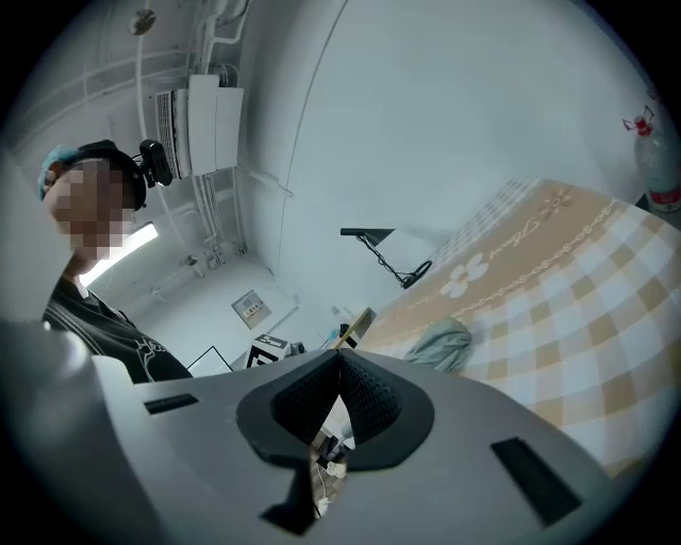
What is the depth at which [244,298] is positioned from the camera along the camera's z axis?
2539mm

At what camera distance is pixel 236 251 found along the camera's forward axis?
9.419ft

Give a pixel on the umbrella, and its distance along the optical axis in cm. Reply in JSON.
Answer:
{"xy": [438, 346], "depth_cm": 23.7}

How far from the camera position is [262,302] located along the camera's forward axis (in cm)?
263.4

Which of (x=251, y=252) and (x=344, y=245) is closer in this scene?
(x=344, y=245)

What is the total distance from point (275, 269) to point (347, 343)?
72.22 inches

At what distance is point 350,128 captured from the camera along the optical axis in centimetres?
84.5

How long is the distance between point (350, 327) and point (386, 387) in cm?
162.0

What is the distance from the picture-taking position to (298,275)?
231.1cm

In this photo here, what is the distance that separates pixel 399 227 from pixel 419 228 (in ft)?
0.457

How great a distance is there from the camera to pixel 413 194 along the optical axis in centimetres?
87.0

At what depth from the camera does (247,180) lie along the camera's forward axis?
6.174 feet

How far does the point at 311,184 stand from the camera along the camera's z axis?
1.307m

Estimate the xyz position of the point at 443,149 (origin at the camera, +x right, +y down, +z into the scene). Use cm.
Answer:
(53.7, -63.3, 63.4)

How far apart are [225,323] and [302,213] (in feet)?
7.052

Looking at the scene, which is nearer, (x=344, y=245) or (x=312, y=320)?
(x=344, y=245)

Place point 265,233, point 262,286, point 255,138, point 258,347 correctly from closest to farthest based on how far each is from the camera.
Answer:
point 258,347 → point 255,138 → point 265,233 → point 262,286

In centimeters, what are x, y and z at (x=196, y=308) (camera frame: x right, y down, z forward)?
(-238.6, 61.7, 211.3)
